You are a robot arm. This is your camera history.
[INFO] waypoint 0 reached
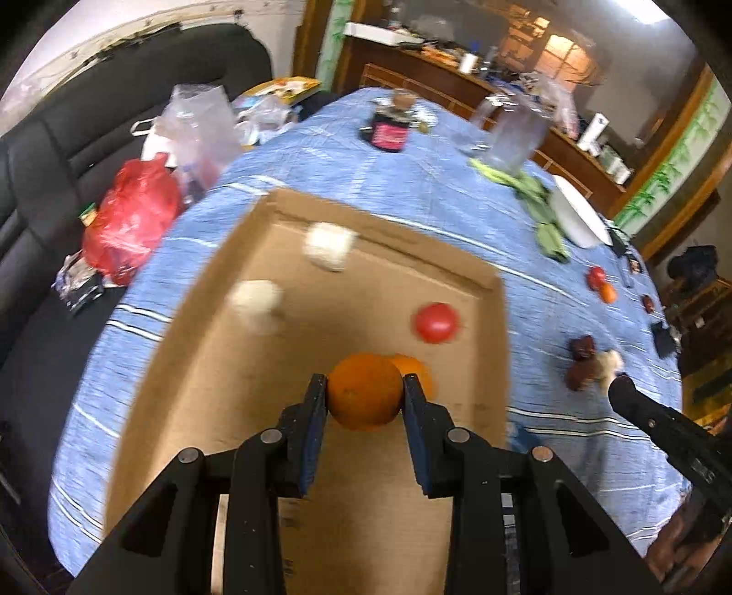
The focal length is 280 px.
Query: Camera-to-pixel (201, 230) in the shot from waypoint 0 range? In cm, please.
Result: ~19.6 cm.
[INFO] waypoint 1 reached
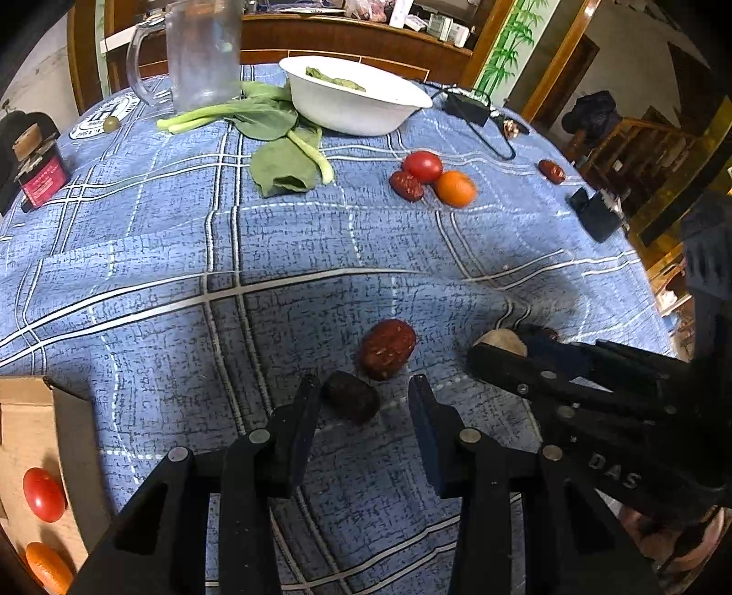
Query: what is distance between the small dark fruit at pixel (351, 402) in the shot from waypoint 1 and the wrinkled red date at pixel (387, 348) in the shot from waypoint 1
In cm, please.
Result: ~2.9 cm.
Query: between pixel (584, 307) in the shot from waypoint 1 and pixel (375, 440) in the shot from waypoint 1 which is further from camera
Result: Pixel (584, 307) in the shot from waypoint 1.
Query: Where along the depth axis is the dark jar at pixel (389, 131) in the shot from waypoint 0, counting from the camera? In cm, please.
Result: ~31.0 cm.
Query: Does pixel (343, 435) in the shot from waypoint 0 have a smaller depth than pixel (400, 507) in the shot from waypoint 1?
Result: No.
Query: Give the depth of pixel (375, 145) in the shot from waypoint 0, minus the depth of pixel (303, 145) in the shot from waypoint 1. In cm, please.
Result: 13.5 cm.
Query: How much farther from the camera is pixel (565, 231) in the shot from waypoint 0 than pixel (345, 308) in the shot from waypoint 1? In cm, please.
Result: 22.4 cm.
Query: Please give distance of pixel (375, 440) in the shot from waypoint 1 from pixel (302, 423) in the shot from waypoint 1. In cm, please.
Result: ~4.6 cm.
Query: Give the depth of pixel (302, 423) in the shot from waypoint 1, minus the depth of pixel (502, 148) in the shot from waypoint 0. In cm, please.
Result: -26.4 cm.
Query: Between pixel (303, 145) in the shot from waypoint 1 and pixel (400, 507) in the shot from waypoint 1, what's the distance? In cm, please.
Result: ~24.7 cm.
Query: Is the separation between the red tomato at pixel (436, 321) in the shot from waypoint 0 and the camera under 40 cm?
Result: Yes.
